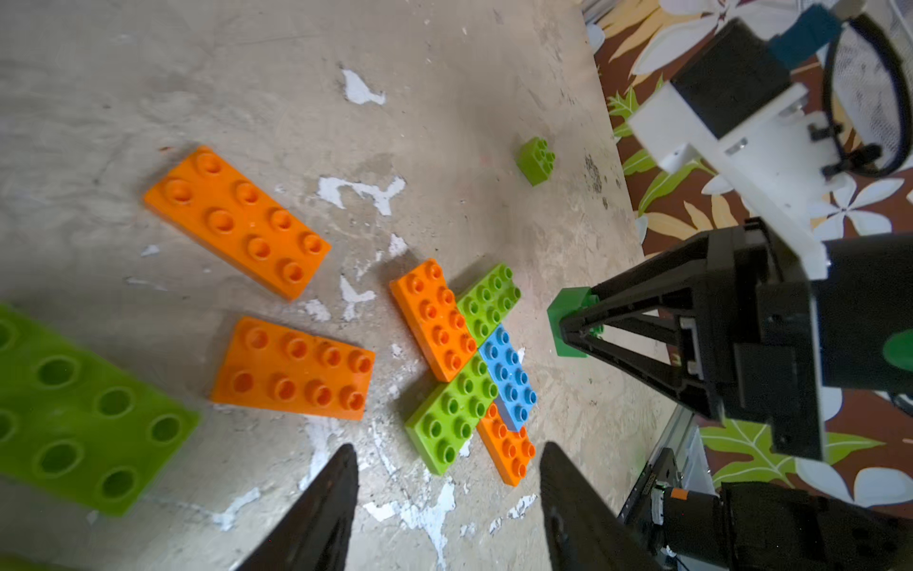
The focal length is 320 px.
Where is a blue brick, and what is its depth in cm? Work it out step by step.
Position in the image: (515, 401)
Edge pixels: (488, 338), (526, 421)
Size in pixels = sqrt((526 - 488)^2 + (421 - 338)^2) = 91 px
Actual size: about 6.4 cm
Distance = focal length * actual size / size in pixels = 320 * 6.4 / 91 = 22.5 cm
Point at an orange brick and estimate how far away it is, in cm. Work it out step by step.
Position in the image: (204, 197)
Edge pixels: (216, 253), (260, 190)
Size in pixels = sqrt((260 - 216)^2 + (253 - 190)^2) = 77 px
Actual size: about 3.1 cm
Distance = focal length * actual size / size in pixels = 320 * 3.1 / 77 = 12.9 cm
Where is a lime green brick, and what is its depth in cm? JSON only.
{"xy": [93, 431], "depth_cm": 9.6}
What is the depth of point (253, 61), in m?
0.162
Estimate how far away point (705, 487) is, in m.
0.561
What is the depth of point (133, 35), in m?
0.130
